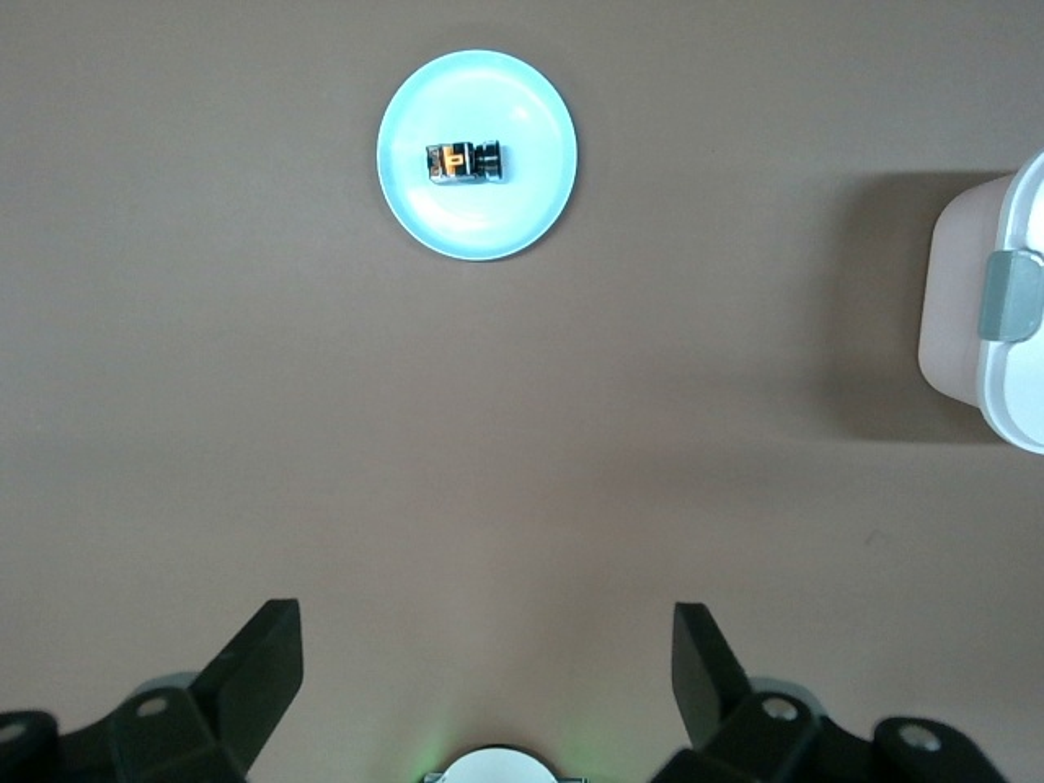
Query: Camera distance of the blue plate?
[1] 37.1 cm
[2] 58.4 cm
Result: [2]
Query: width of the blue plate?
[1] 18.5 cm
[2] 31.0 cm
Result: [1]
